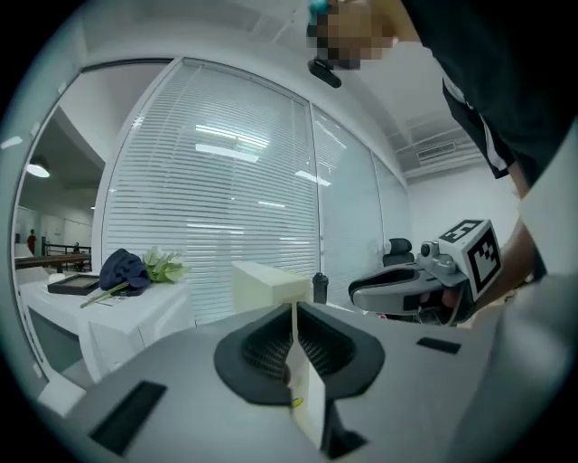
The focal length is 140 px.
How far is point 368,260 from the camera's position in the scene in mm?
1195

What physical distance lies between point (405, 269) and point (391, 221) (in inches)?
76.69

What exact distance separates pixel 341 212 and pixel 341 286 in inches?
21.78

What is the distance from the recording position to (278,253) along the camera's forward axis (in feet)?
2.289

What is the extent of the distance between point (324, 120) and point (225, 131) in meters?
0.928

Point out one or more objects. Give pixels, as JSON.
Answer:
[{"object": "tall cream block", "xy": [264, 285]}]

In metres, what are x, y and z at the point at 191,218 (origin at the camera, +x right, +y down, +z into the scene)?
(-0.409, -0.059, 0.486)

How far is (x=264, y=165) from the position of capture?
2.242 ft

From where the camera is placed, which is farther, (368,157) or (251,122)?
(368,157)

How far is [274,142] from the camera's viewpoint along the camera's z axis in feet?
2.379

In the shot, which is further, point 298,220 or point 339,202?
point 339,202

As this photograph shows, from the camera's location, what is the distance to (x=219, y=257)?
21.11 inches

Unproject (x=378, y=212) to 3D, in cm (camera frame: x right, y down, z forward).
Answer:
(101.5, -23.0, 140.8)

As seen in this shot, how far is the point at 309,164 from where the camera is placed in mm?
863

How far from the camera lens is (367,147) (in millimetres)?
1457

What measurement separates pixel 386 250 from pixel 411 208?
2.210 meters

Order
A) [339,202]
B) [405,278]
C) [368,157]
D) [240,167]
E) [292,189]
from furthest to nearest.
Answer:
[368,157] > [339,202] > [292,189] > [240,167] > [405,278]

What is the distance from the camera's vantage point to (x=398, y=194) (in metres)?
2.044
